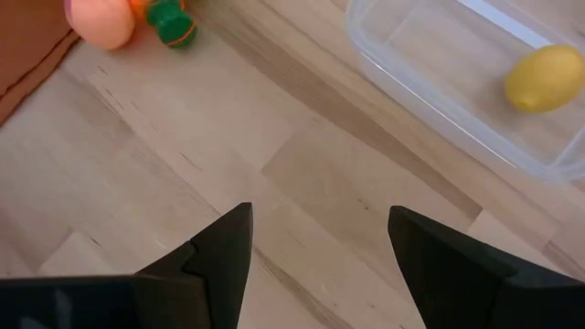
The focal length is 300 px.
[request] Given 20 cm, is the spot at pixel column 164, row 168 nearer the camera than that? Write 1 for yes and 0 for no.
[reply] 0
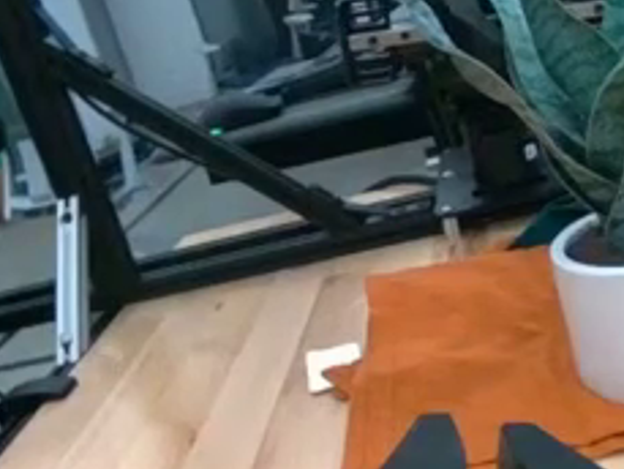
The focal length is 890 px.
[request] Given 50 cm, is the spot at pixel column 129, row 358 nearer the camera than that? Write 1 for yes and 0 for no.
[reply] 0
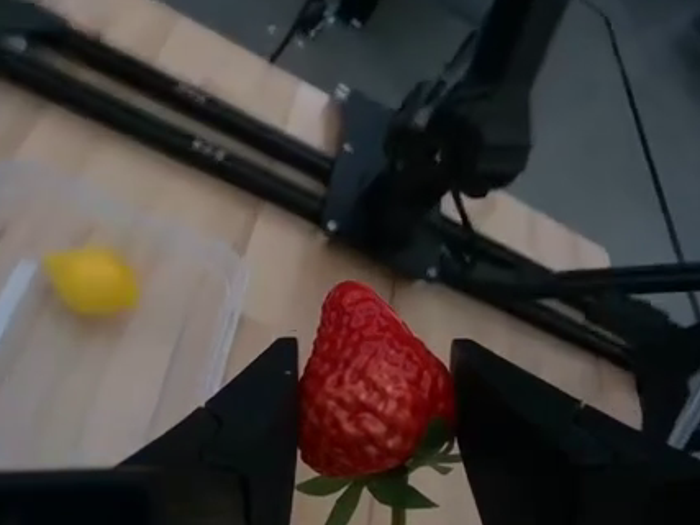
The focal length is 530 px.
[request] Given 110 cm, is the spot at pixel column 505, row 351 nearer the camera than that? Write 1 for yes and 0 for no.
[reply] 1
